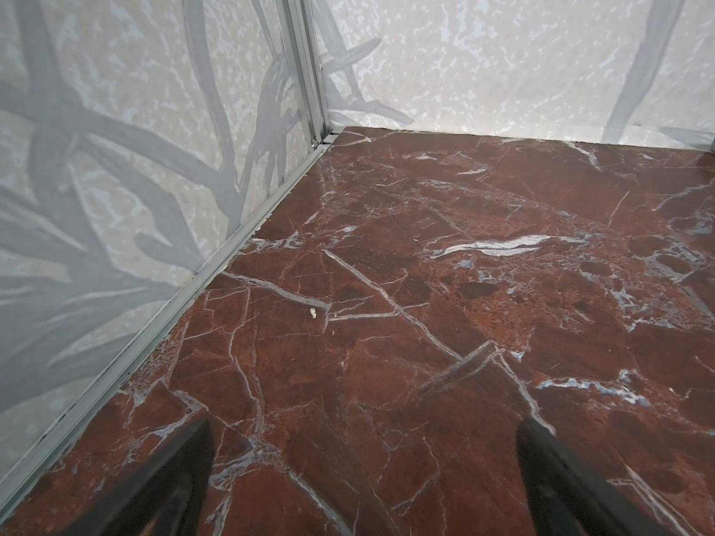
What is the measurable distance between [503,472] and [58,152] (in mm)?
339

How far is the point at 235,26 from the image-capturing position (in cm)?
33.1

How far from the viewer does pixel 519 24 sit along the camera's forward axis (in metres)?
0.321

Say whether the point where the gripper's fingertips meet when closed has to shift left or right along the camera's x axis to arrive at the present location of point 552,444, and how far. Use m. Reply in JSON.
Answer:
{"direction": "right", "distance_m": 0.048}

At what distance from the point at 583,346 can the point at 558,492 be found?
140mm

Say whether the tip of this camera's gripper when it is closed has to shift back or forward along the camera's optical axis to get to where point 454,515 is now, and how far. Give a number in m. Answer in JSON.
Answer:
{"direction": "forward", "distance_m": 0.043}

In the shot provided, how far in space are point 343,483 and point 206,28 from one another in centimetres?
38.3

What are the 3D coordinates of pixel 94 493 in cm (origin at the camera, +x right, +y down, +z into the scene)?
(-13.8, 11.1, 16.4)

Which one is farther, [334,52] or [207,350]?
[334,52]

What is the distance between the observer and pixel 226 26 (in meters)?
0.321

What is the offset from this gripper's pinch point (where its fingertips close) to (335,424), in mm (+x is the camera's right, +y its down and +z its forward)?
(-15, 32, 77)

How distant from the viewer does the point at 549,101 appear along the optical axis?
0.353 m

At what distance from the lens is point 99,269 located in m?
0.258

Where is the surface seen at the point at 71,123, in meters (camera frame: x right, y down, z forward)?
(-0.206, -0.098, 0.224)

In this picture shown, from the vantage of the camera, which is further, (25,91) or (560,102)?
(560,102)

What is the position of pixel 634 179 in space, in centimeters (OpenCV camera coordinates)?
(26.7, -7.9, 27.9)

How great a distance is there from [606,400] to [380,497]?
5.16 inches

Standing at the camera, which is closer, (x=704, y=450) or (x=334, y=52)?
(x=704, y=450)

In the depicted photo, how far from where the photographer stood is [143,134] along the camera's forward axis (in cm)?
26.9

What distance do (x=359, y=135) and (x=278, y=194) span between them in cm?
15.1

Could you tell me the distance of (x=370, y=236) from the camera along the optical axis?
272 millimetres

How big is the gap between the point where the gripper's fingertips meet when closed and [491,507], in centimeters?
9.1

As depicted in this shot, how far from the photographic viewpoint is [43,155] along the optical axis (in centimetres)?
21.5

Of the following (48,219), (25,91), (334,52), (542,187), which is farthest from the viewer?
(334,52)

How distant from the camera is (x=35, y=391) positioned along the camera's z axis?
0.234 meters

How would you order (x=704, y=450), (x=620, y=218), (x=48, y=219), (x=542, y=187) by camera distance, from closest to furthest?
(x=704, y=450) < (x=48, y=219) < (x=620, y=218) < (x=542, y=187)

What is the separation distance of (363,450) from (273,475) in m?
0.048
